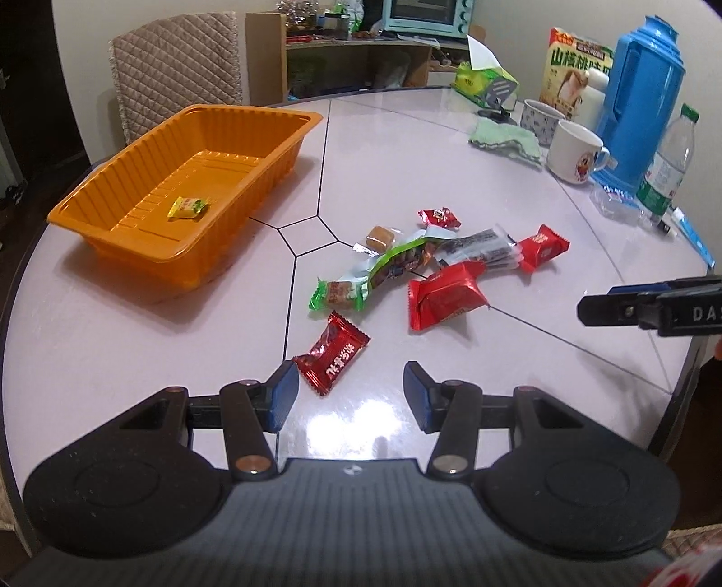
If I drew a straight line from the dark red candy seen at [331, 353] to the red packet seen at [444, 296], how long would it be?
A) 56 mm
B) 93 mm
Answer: B
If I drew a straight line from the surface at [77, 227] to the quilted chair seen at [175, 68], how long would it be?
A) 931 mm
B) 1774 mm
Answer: A
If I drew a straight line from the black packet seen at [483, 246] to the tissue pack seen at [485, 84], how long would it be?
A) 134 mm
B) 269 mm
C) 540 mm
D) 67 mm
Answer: C
